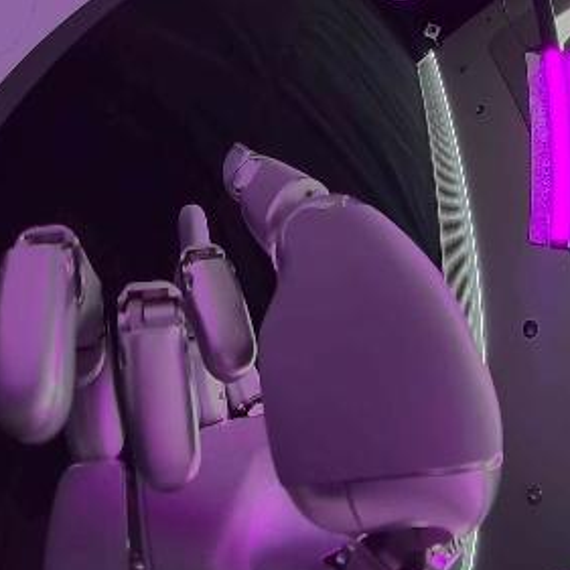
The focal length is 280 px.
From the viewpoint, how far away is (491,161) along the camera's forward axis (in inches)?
60.35

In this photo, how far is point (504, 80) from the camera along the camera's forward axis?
1.54 m

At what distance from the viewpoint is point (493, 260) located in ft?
4.51

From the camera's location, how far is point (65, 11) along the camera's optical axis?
6.59 inches

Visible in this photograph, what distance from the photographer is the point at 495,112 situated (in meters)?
1.57

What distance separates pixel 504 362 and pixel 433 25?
9.462 ft

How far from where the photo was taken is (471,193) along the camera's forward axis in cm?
162.8

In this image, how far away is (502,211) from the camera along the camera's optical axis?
1.40 meters

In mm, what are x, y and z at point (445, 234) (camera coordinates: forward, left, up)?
(1562, -1016, 240)

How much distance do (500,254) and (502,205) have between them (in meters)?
0.28

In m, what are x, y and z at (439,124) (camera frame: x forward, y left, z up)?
(1.949, -1.315, 1.053)

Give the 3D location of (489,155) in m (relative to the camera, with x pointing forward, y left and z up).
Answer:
(1.560, -1.475, 0.706)

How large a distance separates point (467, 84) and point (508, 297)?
166.2 cm

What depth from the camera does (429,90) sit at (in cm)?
219.3

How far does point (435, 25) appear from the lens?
88.51 inches
